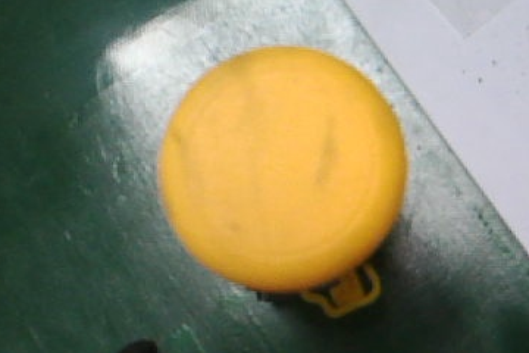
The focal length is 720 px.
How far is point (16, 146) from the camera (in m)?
0.183
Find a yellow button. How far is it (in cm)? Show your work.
Location: (285, 163)
Edge pixels: (229, 278), (338, 60)
Span in the image = √((338 - 229)² + (278 - 60)²) = 244 px
Actual span ≈ 3.8 cm
Depth = focal length · actual span / span in the image = 720 · 3.8 / 244 = 11.2 cm
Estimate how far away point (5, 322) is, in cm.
17.5
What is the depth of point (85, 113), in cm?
18.5
